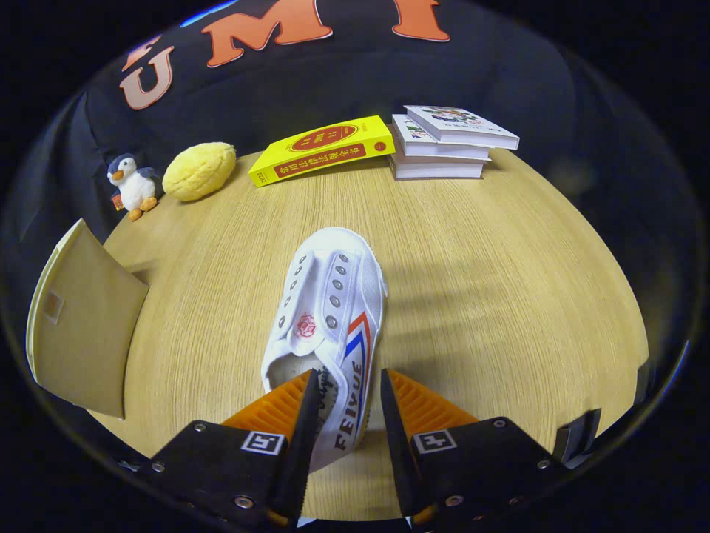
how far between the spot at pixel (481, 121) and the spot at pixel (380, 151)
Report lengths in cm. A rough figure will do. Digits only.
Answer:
25
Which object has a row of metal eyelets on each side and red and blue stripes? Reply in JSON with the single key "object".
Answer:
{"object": "shoe"}
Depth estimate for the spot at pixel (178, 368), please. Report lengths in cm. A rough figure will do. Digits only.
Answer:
20
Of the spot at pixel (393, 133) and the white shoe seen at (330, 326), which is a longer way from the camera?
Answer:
spot at pixel (393, 133)
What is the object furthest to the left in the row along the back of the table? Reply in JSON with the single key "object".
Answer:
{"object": "penguin plush toy"}
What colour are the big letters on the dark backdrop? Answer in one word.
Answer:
Orange
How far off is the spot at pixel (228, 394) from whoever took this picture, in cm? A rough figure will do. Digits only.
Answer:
18
